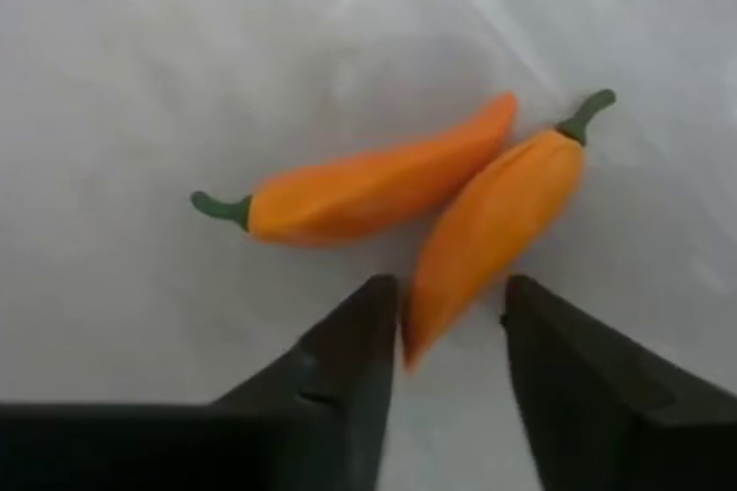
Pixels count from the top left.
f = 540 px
Prompt: Looking down from my wrist, is the slender orange toy pepper at <336, 200> off to my left?
Response: yes

Prompt: which way in the cam pic up or down so the jaws face the slender orange toy pepper at <336, 200>
Response: up

